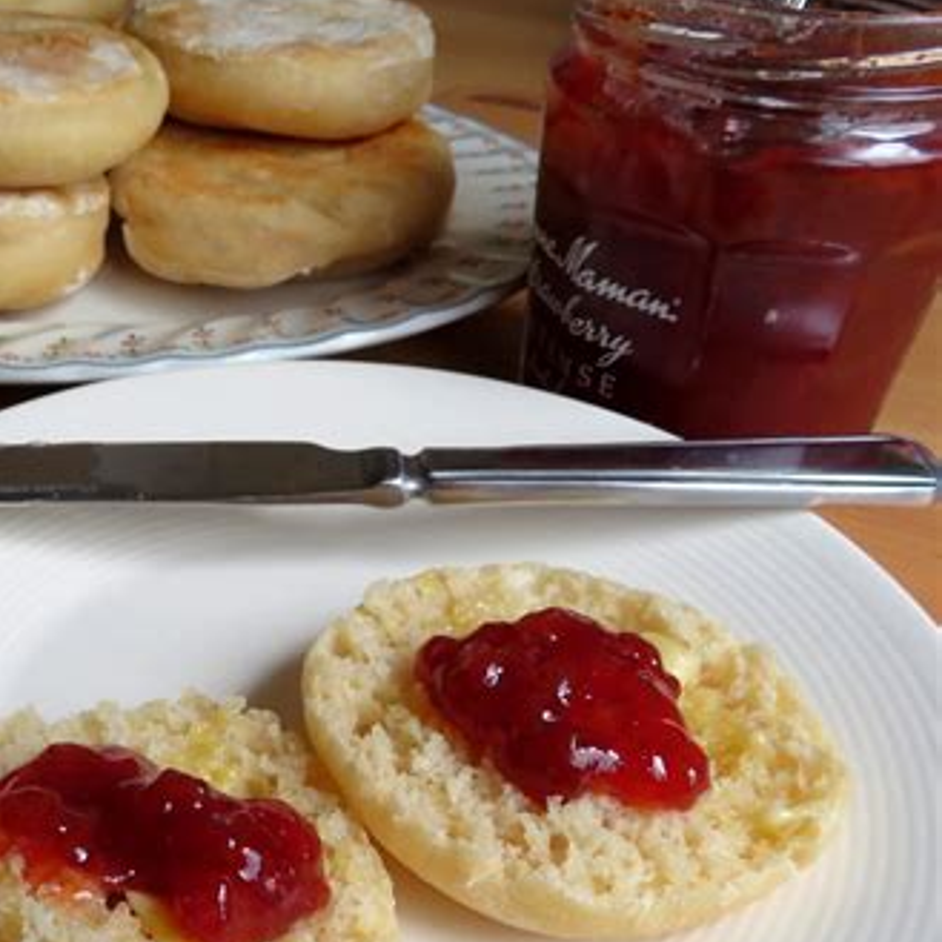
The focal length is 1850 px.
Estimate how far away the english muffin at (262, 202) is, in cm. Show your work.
Opposite edges: (111, 206), (452, 202)
Physical span ≈ 7.8 cm
Span in the image = √((452 − 111)² + (206 − 202)²) = 341 px
Depth = focal length × physical span ÷ span in the image = 1850 × 7.8 ÷ 341 = 42.3 cm
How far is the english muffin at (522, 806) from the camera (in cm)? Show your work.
Opposite edges: (302, 666), (826, 840)
Physical span ≈ 8.4 cm
Span in the image = √((826 − 302)² + (840 − 666)²) = 552 px
Depth = focal length × physical span ÷ span in the image = 1850 × 8.4 ÷ 552 = 28.2 cm
